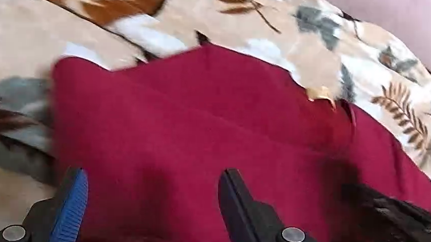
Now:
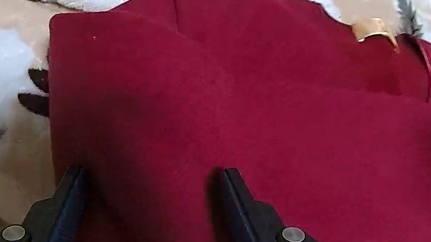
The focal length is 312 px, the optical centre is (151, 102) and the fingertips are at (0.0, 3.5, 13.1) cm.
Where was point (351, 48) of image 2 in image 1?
[303, 106]
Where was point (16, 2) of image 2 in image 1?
[92, 27]
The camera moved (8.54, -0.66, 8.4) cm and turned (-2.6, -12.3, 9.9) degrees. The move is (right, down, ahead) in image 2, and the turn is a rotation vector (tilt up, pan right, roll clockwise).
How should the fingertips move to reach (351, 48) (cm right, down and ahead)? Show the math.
Match in image 1: (303, 106)
Lens distortion: too large to triangulate
Depth ≈ 17.8 cm
Right of the camera ≈ 13.6 cm
Down from the camera ≈ -3.7 cm
From the fingertips = (right, down, depth) - fingertips = (13.6, -3.7, 17.8) - (0.0, 3.5, 13.1) = (13.6, -7.2, 4.7) cm
Between the fingers? no
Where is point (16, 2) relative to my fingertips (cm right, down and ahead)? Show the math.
Match in image 1: (92, 27)
Lens distortion: too large to triangulate
Depth ≈ 19.2 cm
Right of the camera ≈ -9.2 cm
Down from the camera ≈ -6.9 cm
From the fingertips = (right, down, depth) - fingertips = (-9.2, -6.9, 19.2) - (0.0, 3.5, 13.1) = (-9.2, -10.4, 6.1) cm
Between the fingers? no
